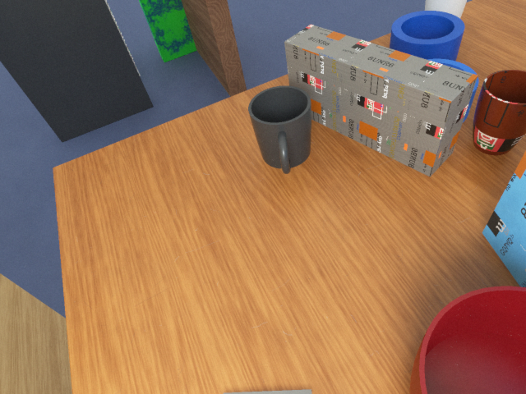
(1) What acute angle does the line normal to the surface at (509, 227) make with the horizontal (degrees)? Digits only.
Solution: 0
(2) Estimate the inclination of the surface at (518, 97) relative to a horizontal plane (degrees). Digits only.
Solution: 86
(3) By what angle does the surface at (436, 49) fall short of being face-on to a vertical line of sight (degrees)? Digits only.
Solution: 90
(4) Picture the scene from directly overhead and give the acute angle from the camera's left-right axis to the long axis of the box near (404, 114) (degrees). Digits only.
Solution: 46
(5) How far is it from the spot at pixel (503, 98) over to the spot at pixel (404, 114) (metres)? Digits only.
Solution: 0.137
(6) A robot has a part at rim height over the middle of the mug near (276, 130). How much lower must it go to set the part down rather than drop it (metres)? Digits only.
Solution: 0.071
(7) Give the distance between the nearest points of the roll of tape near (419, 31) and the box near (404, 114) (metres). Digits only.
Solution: 0.123
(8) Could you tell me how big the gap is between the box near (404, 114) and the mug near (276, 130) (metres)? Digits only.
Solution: 0.033
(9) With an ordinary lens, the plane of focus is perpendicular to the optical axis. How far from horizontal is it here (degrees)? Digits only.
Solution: 41
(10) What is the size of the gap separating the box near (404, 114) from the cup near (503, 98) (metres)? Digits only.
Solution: 0.019
